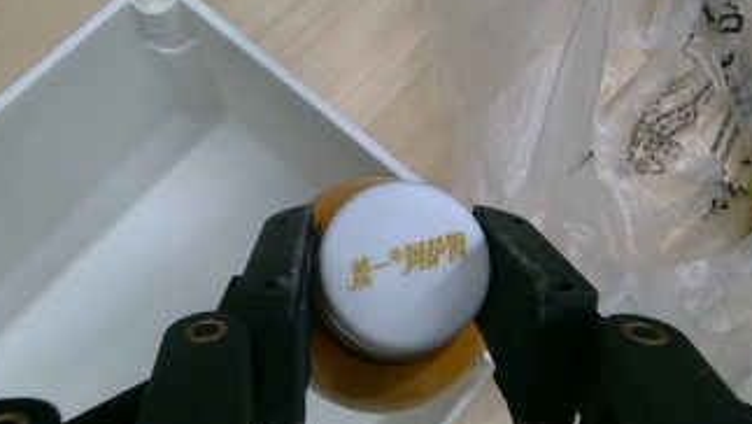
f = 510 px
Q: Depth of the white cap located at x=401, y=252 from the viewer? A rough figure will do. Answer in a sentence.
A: The z-distance from the camera to the white cap located at x=401, y=252 is 9 cm.
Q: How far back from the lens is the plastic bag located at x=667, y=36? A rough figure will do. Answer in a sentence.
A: The distance from the camera to the plastic bag located at x=667, y=36 is 28 cm.
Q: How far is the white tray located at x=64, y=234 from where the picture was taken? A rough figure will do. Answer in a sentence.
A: The camera is separated from the white tray located at x=64, y=234 by 25 cm.
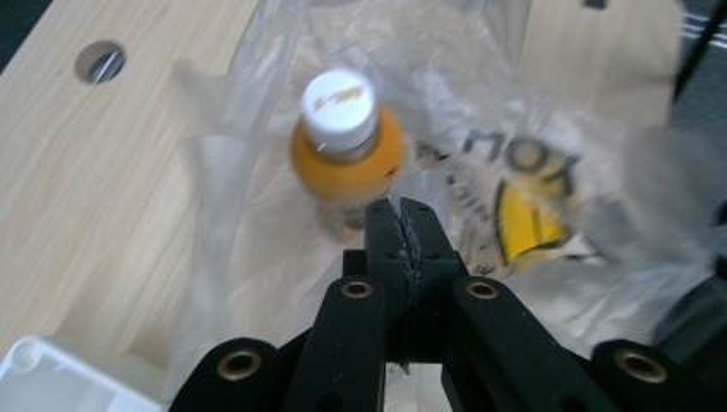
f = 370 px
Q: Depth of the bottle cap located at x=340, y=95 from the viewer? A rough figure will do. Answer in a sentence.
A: The z-distance from the camera to the bottle cap located at x=340, y=95 is 15 cm.
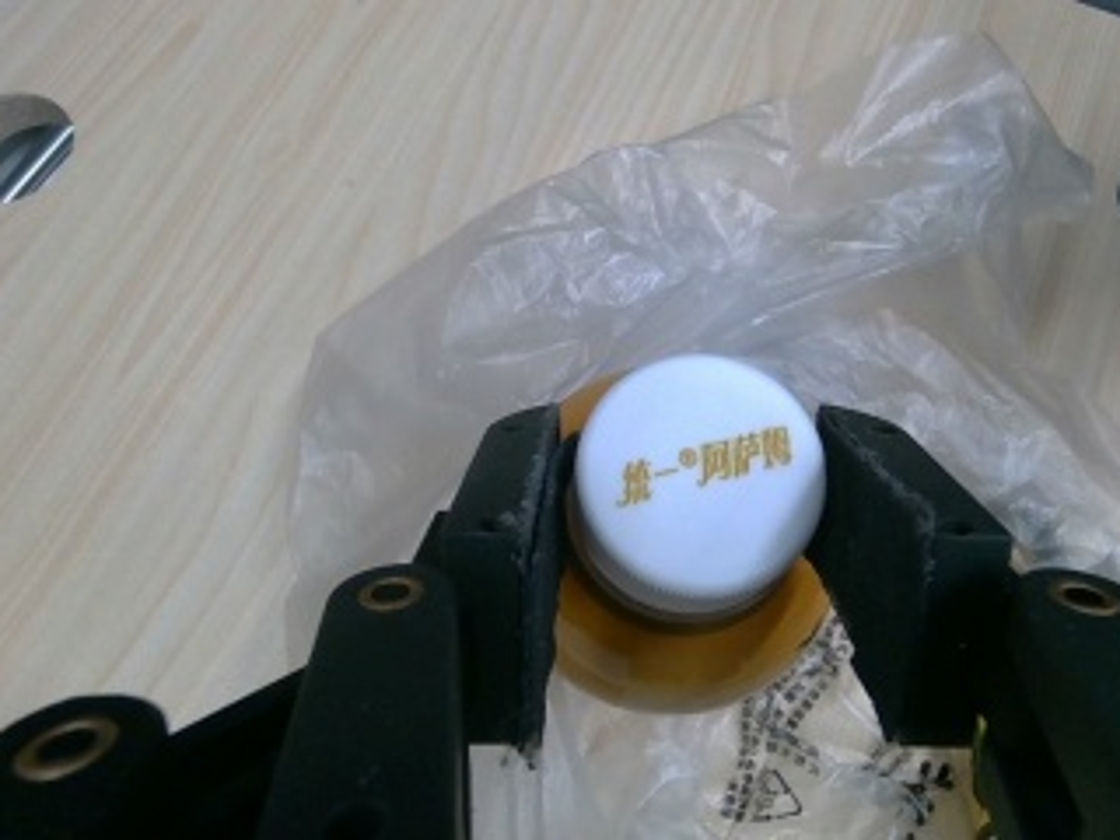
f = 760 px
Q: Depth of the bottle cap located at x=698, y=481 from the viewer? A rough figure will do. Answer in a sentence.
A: The z-distance from the camera to the bottle cap located at x=698, y=481 is 9 cm.
